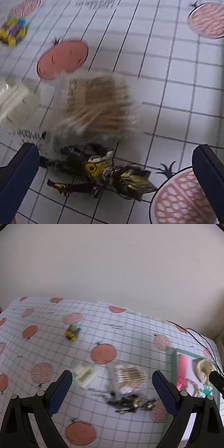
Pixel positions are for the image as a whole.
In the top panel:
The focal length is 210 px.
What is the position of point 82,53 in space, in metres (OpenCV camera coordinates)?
(-0.036, -0.069, 0.249)

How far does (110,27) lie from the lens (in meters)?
0.26

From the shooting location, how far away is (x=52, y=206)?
0.18 m

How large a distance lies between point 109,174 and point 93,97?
6.9cm

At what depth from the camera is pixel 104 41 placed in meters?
0.25

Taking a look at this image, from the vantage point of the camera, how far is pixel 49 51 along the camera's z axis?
0.26 m

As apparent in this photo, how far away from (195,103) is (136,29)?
0.12 metres

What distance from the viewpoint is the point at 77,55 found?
249 millimetres

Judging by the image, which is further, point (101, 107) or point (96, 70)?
point (96, 70)

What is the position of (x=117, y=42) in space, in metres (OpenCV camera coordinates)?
(0.006, -0.081, 0.244)

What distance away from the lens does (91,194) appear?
6.87 inches

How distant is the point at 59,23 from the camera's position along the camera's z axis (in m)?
0.29

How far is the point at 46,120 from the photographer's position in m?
0.22

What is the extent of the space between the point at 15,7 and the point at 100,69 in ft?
0.84

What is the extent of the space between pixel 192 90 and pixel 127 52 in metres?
0.08

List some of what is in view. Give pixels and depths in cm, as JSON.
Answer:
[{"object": "colourful sunflower clip", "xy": [12, 31], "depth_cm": 28.0}]

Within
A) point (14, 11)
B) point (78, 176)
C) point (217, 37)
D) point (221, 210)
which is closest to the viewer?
point (221, 210)

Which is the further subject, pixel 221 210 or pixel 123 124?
pixel 123 124
